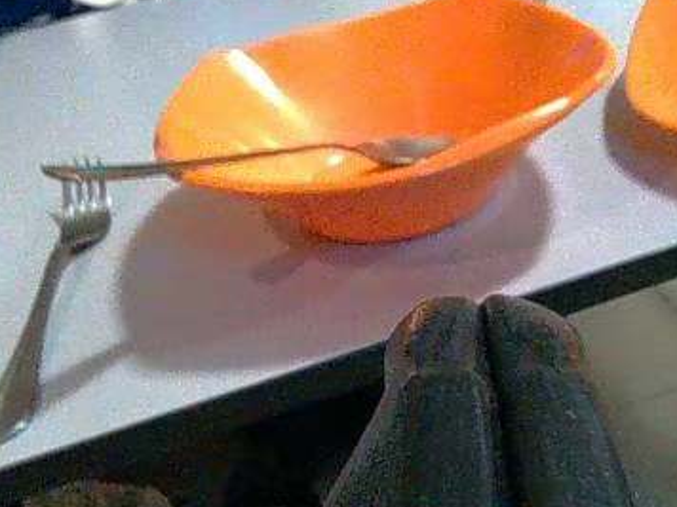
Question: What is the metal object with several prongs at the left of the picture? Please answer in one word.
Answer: Fork

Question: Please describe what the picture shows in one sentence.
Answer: The picture shows an orange bowl with a spoon resting in it and a fork beside it on a pale table, with dark gripper fingers in the foreground.

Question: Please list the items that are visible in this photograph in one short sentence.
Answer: An orange bowl, a spoon, a fork, part of another orange object, a pale table and two dark gripper fingers are visible.

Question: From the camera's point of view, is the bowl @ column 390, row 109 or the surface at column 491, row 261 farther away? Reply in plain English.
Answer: the bowl @ column 390, row 109

